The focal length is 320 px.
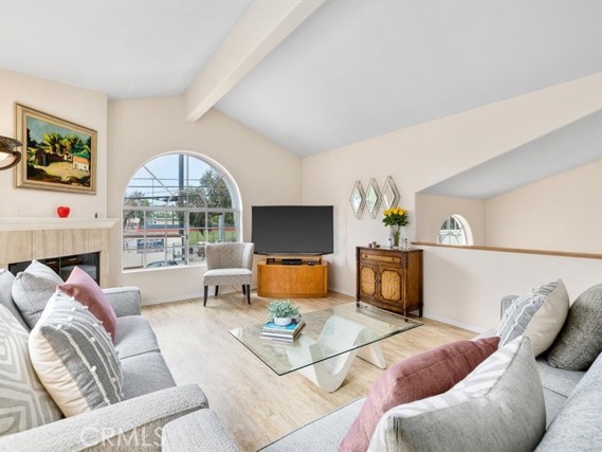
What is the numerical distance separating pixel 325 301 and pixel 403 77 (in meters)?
3.03

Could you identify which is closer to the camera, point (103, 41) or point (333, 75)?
point (103, 41)

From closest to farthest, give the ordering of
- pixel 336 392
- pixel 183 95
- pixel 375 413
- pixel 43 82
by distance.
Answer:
pixel 375 413, pixel 336 392, pixel 43 82, pixel 183 95

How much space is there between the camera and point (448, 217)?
4.49 m

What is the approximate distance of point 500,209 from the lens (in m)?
5.13

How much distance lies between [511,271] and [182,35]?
3.86 metres

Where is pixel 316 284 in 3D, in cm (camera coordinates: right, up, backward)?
(23, -87, -479)

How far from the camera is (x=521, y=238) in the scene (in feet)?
16.3

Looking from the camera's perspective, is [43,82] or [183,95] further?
[183,95]

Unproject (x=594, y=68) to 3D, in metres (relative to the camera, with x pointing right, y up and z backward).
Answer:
(2.27, 1.22, -2.51)

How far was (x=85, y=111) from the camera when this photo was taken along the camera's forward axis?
3.72 m

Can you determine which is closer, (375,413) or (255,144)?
(375,413)

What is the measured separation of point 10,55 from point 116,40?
0.95 m

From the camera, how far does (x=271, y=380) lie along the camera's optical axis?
2.35 m

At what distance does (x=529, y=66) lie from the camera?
2631mm

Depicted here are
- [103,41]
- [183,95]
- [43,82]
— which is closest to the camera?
[103,41]

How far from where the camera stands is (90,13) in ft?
7.67

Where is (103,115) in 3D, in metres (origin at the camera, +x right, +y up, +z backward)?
(-2.45, 1.36, -3.92)

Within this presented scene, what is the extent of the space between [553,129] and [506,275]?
1.41 metres

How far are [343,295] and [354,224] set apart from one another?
111cm

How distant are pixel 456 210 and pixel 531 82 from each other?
2.15 metres

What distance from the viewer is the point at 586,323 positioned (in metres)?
1.45

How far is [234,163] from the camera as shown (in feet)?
16.6
